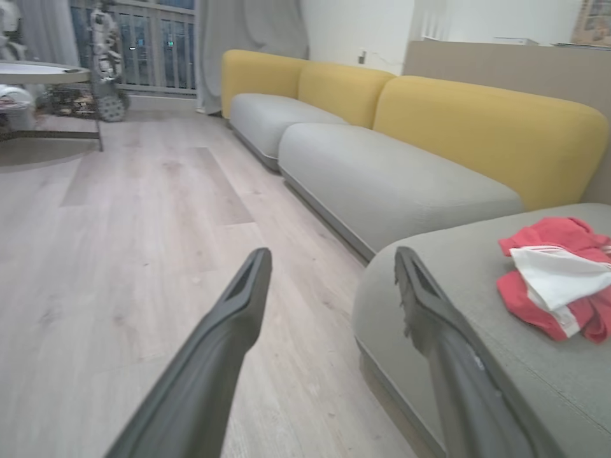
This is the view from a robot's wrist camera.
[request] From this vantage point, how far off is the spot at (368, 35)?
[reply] 2322 mm
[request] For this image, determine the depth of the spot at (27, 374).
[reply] 708 mm
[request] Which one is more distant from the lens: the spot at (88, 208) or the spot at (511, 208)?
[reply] the spot at (88, 208)
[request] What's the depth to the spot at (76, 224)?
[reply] 1250 mm
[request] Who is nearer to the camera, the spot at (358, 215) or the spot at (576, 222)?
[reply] the spot at (576, 222)
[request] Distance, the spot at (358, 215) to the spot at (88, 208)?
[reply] 1113 mm
